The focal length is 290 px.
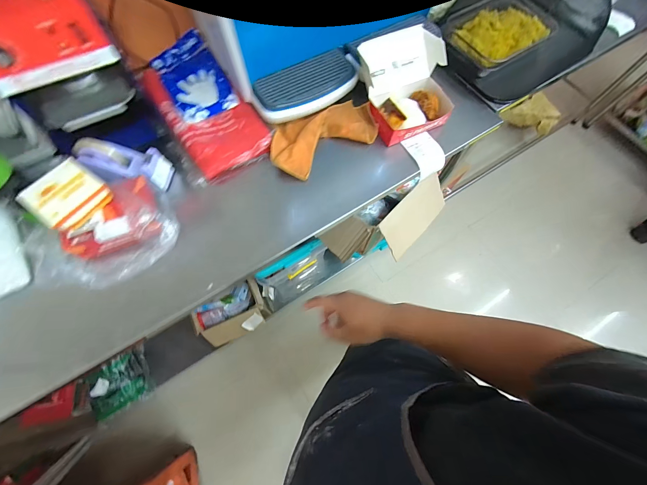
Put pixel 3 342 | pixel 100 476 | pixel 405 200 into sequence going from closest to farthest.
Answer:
pixel 3 342, pixel 405 200, pixel 100 476

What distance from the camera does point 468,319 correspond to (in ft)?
1.262

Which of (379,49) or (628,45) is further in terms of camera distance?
(628,45)

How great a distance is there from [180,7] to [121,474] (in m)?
1.514

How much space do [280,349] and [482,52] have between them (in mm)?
1304

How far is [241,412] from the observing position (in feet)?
4.099

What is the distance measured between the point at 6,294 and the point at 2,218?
0.174 meters

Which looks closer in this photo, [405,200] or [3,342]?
[3,342]

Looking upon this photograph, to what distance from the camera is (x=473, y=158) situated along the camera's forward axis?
1.852 metres

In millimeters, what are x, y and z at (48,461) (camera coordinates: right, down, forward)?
(-967, 773, 1005)

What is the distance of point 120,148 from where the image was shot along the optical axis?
2.002 ft

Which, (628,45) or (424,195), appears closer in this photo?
(424,195)

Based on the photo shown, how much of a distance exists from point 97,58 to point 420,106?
0.692 meters

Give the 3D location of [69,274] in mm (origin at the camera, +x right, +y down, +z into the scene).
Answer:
(-504, 63, 565)

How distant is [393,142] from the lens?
70.1 cm

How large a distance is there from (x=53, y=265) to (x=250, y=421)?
1.039 metres

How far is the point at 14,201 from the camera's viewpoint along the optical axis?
21.03 inches

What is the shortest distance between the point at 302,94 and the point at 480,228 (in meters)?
1.346

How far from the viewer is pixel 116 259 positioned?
575 millimetres

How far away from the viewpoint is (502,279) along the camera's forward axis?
1783mm

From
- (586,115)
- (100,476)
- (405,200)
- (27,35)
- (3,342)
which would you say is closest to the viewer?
(27,35)

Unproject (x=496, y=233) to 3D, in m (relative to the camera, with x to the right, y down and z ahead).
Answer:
(0.962, -0.048, 1.585)

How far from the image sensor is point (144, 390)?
3.706ft
